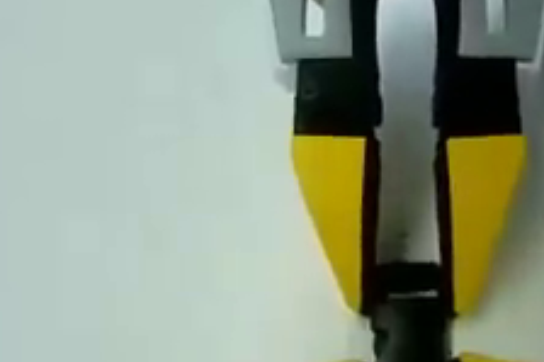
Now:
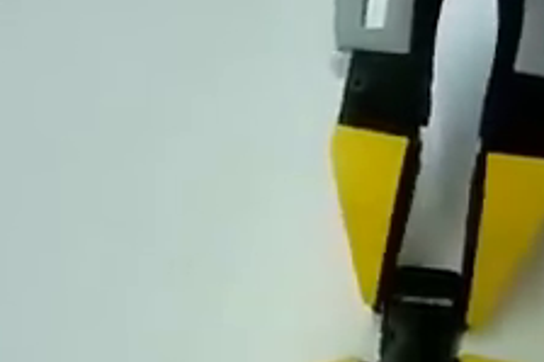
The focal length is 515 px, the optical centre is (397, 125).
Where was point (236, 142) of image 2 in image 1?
[89, 104]
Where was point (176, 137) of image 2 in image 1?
[50, 101]
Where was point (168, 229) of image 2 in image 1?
[22, 175]
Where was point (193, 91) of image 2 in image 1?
[74, 61]
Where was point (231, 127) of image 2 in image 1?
[90, 91]
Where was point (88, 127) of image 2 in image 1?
out of view
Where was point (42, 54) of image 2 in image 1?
out of view
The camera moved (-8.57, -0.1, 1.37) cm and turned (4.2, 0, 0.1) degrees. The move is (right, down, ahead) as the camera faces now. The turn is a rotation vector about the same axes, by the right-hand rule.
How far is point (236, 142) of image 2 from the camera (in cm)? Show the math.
Match in image 1: (89, 104)
Lens distortion: too large to triangulate
Depth by eye ~ 21.0 cm
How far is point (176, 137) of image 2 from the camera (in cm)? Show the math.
Match in image 1: (50, 101)
Lens distortion: too large to triangulate
Depth by eye ~ 21.4 cm
